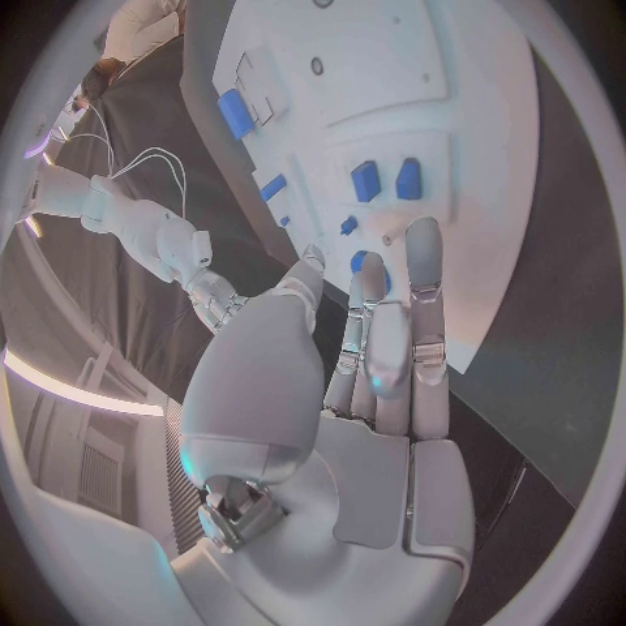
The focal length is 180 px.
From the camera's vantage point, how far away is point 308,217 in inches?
9.63

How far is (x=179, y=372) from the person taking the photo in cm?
108.4

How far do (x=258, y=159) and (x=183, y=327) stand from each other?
1175mm

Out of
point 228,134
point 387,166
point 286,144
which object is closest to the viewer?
point 387,166

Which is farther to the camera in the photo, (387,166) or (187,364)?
(187,364)

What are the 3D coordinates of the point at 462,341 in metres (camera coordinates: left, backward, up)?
(-0.156, -0.148, -0.022)

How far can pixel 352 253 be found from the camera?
0.782 feet

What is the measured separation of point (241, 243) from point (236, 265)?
0.428 ft

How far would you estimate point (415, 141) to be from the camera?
7.8 cm

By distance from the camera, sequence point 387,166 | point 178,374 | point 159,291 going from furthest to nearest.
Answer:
point 178,374
point 159,291
point 387,166

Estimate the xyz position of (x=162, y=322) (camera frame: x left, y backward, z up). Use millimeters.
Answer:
(1045, -936, -44)

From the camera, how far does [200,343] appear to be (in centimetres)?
112.7

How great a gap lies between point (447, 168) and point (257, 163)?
1.025 feet

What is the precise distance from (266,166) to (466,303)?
311 mm

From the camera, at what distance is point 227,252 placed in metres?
1.075

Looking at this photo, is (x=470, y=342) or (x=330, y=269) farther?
(x=330, y=269)

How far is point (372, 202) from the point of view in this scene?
14.2 centimetres

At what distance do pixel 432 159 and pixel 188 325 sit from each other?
4.530ft

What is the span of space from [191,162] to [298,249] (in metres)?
0.911

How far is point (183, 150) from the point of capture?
2.119 feet

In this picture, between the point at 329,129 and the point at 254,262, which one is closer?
the point at 329,129

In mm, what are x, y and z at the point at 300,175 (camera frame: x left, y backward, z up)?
(19, -200, 144)

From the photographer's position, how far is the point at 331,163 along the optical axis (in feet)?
0.495
